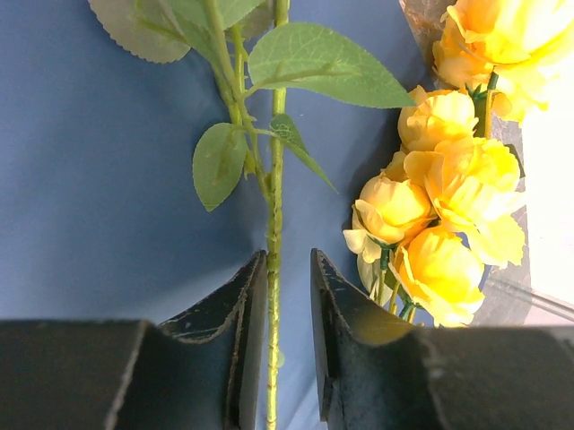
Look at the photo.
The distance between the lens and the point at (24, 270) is ten centimetres.
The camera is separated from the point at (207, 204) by thirteen centimetres.
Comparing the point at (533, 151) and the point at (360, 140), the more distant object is the point at (533, 151).
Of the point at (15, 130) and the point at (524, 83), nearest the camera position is the point at (15, 130).
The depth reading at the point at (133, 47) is ten centimetres.
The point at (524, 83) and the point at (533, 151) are twenty-nine centimetres apart.
